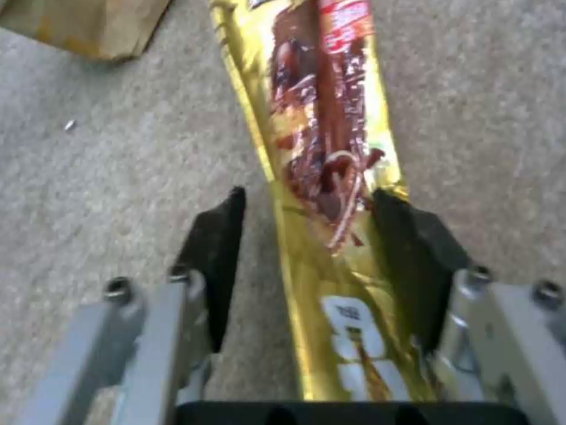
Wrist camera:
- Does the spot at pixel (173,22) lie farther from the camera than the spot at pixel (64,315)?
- Yes
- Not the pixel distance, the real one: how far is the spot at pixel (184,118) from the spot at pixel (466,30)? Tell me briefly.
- 14.3 centimetres or so.
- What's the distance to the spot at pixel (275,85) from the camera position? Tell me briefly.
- Estimated at 12.5 centimetres.
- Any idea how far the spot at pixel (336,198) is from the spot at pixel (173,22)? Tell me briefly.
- Somewhere around 14.5 centimetres.
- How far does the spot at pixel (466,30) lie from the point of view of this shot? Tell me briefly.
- Somewhere near 13.2 centimetres.
